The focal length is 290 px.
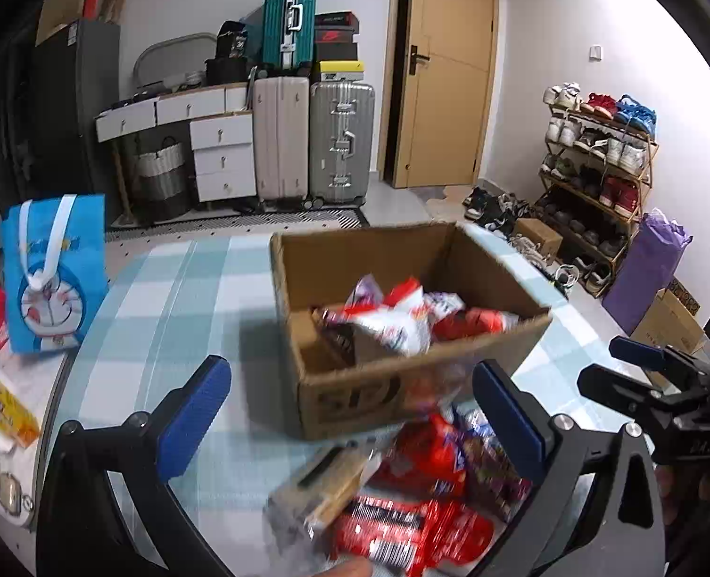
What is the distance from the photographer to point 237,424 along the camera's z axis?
0.21 metres

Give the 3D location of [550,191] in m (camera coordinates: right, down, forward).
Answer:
(1.284, -0.618, 1.507)

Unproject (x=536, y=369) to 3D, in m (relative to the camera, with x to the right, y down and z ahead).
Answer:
(0.200, 0.092, 0.266)

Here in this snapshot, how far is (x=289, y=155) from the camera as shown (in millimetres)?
1435

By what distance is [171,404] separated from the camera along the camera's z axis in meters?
0.07

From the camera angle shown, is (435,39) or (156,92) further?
(435,39)

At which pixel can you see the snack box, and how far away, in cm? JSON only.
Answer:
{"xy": [350, 399], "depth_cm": 16.2}

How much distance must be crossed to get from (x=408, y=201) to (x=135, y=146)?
1.92 metres

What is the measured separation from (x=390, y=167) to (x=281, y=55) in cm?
120.1

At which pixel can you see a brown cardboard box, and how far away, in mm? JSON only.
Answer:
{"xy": [407, 357], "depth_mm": 154}

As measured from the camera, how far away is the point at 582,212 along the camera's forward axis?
49.43 inches

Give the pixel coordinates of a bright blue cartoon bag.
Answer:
(53, 272)

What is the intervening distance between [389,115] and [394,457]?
7.317 ft

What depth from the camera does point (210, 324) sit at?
29.4 cm

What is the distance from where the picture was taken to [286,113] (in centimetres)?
128.1

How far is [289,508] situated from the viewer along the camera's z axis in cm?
13.8

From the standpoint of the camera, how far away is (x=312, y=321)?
0.30m

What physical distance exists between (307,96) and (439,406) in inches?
60.27

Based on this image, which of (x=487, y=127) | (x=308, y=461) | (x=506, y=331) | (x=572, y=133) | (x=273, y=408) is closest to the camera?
(x=506, y=331)
